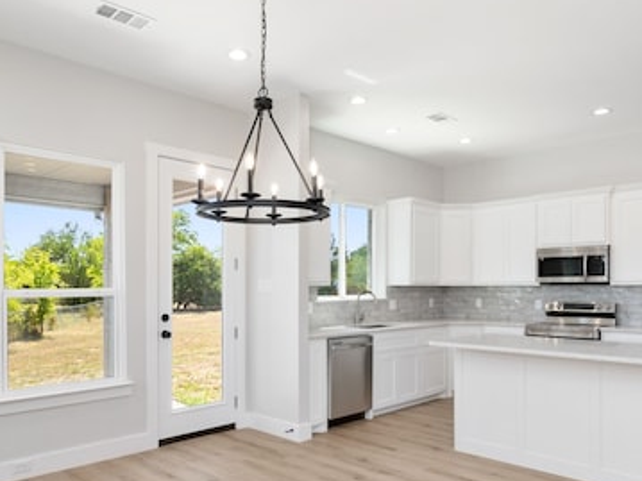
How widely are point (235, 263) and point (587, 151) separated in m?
4.36

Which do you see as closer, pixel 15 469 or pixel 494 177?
pixel 15 469

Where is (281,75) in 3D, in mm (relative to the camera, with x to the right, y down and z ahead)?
(-319, -1314, 4485)

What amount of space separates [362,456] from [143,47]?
3.50 meters

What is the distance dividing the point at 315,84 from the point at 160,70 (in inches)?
49.7

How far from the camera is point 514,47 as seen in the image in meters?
3.98

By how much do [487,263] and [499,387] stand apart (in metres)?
2.91

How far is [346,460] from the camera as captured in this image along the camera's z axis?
4.12 meters

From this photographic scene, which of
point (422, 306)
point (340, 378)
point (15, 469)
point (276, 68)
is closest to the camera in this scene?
point (15, 469)

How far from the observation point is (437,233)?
694cm

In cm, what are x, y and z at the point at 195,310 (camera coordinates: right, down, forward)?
(-114, 65, 484)

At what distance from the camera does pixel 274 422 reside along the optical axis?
4.84 m

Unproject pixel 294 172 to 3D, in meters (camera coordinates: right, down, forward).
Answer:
(-0.24, -0.60, 4.95)

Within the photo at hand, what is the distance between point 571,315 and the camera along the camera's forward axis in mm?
6216

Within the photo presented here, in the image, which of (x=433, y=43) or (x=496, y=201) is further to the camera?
(x=496, y=201)

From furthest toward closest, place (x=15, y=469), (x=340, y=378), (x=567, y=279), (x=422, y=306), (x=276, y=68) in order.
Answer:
(x=422, y=306) > (x=567, y=279) > (x=340, y=378) > (x=276, y=68) > (x=15, y=469)

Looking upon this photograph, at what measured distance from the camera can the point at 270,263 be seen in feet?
16.5

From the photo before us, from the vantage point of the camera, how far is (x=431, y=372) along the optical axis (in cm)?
629

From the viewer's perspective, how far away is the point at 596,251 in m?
5.89

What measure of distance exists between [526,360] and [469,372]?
1.59 ft

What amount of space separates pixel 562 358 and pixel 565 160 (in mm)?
3627

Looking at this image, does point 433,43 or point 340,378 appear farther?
point 340,378

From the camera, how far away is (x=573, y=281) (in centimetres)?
603
